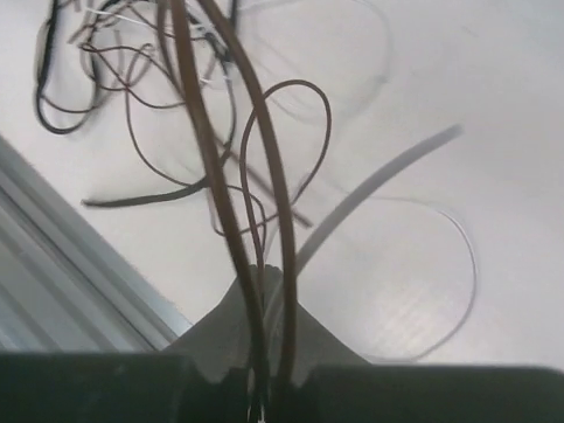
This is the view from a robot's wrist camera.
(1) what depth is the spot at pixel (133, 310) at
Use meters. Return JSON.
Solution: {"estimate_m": 0.315}
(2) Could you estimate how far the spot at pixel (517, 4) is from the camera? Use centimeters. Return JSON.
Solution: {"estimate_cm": 31.5}
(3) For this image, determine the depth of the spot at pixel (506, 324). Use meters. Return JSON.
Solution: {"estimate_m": 0.285}
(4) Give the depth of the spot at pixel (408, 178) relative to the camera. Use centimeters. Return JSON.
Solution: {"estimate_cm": 30.5}
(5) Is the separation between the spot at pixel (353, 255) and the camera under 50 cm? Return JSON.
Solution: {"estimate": true}
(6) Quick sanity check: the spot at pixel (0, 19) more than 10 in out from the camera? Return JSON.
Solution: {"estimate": true}
